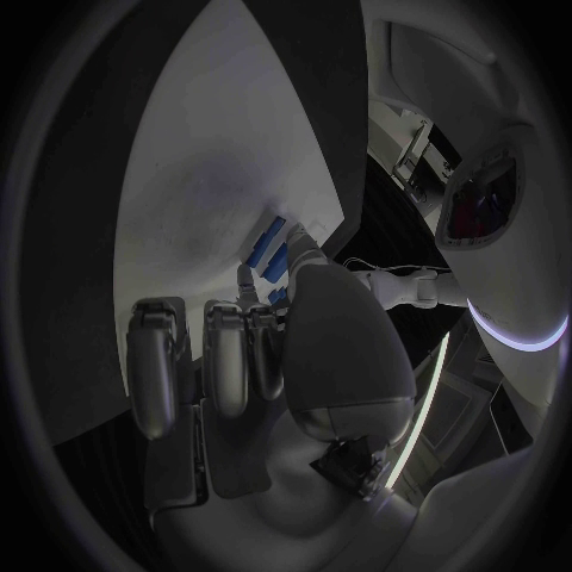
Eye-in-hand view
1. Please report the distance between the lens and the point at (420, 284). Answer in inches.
17.6 inches
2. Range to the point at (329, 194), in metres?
0.216 metres
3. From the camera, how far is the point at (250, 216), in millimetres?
136 millimetres
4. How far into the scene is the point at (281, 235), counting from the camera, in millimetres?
177 millimetres
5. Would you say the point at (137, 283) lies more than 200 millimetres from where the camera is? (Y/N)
N
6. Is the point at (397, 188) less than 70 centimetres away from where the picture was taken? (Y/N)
N
